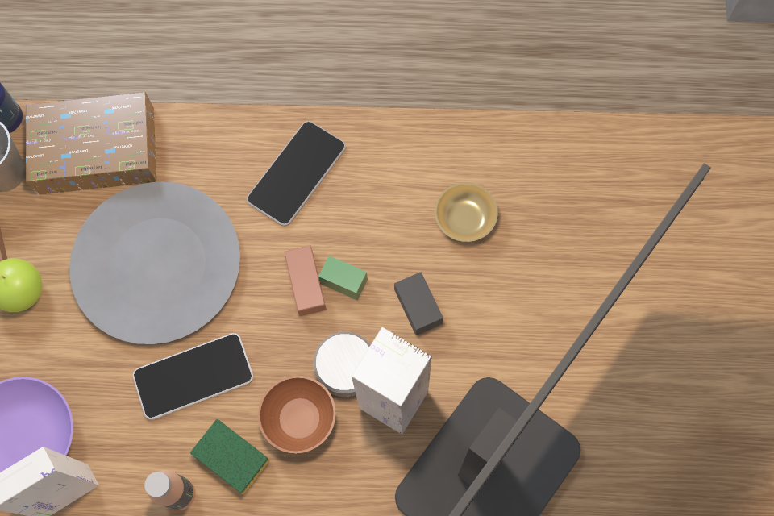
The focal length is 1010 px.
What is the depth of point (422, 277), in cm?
139.7
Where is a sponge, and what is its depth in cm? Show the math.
Pixel: (230, 456)
Edge pixels: (203, 436), (256, 477)
Apparent size = √((256 − 203)² + (477 − 436)²) = 67 px
Actual size ≈ 9.0 cm
Distance from the camera = focal length × actual size / apparent size = 1010 × 9.0 / 67 = 135.7 cm
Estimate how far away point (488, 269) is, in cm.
143.5
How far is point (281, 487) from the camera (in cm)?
134.6
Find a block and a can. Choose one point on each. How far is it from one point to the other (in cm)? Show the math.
Block: pixel (343, 277), depth ≈ 139.6 cm
Can: pixel (339, 362), depth ≈ 136.1 cm
Difference across the image ≈ 11.4 cm
Depth difference = 139.6 − 136.1 = 3.5 cm
Total distance = √(difference across the image² + depth difference²) = √(11.4² + 3.5²) = 11.9 cm
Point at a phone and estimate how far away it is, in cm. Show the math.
Pixel: (296, 173)
Edge pixels: (265, 214), (327, 131)
Apparent size = √((327 − 265)² + (214 − 131)²) = 104 px
Actual size ≈ 15.7 cm
Distance from the camera = focal length × actual size / apparent size = 1010 × 15.7 / 104 = 152.5 cm
